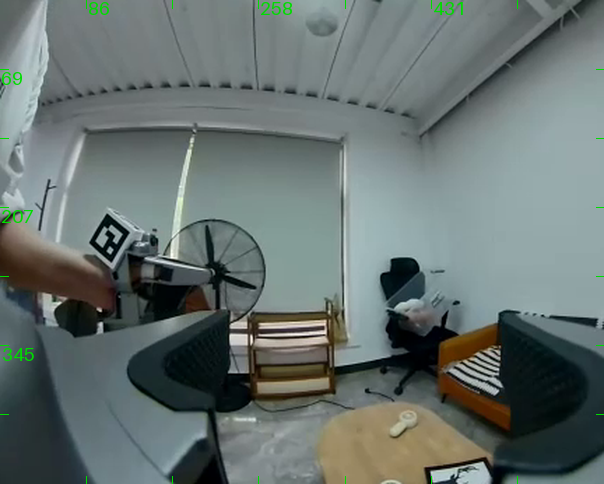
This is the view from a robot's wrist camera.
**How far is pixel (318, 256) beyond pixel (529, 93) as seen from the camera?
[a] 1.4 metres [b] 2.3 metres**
a

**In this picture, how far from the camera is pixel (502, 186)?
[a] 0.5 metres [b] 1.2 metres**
b

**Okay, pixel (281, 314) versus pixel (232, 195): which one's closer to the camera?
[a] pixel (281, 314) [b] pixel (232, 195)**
a

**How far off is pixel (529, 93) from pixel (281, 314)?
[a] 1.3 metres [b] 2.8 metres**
b

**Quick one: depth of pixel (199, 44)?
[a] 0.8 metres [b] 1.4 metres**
b

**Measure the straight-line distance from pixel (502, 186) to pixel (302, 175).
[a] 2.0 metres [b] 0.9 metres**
a

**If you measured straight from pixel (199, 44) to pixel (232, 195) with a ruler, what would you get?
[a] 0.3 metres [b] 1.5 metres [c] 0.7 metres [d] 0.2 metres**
b

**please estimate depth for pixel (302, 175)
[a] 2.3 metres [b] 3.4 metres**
a

